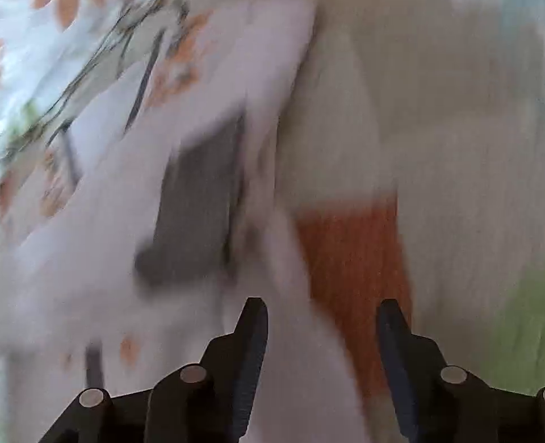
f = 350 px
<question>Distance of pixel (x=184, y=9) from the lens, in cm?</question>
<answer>30.4 cm</answer>
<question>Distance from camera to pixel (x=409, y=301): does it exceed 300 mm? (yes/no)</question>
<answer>No</answer>
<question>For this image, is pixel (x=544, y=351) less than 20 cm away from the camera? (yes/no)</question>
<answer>Yes</answer>
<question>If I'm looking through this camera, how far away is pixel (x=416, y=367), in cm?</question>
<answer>7.9 cm</answer>
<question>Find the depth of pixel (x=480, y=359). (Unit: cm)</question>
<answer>11.8 cm</answer>
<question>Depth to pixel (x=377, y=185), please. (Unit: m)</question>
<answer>0.167 m</answer>
